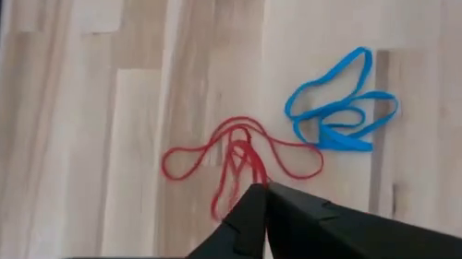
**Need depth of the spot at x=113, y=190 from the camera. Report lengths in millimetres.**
The camera is 265 millimetres from the spot at x=113, y=190.

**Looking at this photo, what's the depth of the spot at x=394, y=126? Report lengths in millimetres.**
The camera is 222 millimetres from the spot at x=394, y=126.

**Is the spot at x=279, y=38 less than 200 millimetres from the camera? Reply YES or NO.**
NO

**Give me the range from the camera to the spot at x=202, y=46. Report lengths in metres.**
Around 0.262 metres.

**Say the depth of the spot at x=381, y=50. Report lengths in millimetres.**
About 230 millimetres from the camera.

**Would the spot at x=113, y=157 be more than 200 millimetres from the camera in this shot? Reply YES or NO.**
YES

